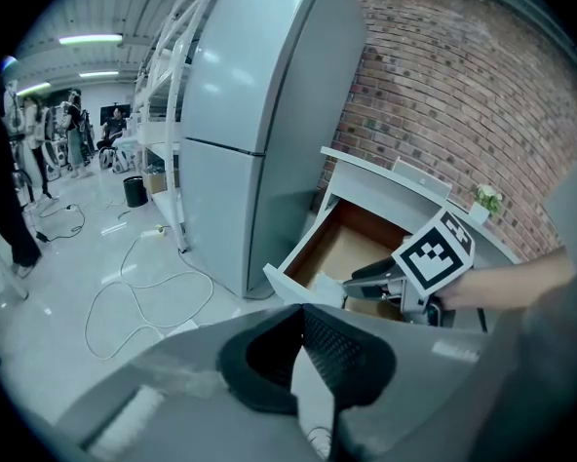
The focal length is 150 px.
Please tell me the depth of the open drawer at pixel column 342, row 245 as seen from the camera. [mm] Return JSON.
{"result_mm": 404}

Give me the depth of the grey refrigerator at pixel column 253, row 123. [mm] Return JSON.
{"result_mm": 289}

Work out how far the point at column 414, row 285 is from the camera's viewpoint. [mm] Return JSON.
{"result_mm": 122}

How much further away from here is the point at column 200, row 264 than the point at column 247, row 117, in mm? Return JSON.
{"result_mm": 484}

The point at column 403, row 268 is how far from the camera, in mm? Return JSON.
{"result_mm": 136}

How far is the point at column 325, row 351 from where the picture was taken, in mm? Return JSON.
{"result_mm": 75}

